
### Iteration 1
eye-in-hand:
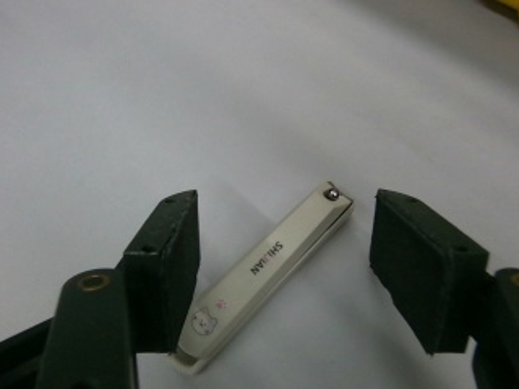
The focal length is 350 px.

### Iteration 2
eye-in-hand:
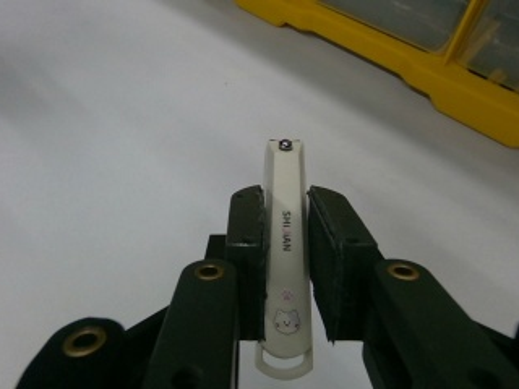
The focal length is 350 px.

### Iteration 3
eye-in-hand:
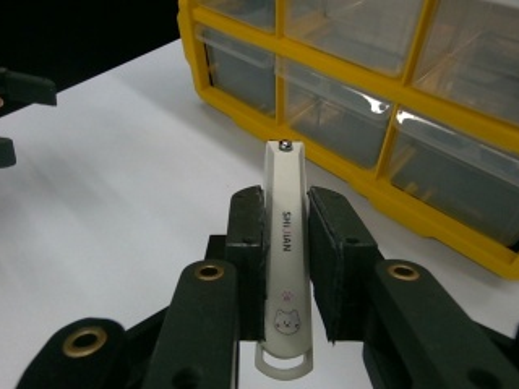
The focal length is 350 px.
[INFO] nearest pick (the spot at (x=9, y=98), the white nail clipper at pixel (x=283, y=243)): The white nail clipper at pixel (x=283, y=243)
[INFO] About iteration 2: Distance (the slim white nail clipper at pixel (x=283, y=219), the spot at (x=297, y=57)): 0.207 m
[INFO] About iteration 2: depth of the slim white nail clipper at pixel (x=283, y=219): 0.090 m
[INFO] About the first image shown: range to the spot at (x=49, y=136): 0.134 m
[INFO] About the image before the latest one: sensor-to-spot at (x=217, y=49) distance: 0.275 m
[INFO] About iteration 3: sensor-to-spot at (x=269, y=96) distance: 0.371 m
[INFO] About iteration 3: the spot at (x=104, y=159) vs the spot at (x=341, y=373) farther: The spot at (x=104, y=159)
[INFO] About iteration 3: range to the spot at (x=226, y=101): 0.419 m
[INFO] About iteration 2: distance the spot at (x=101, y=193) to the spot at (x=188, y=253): 0.069 m
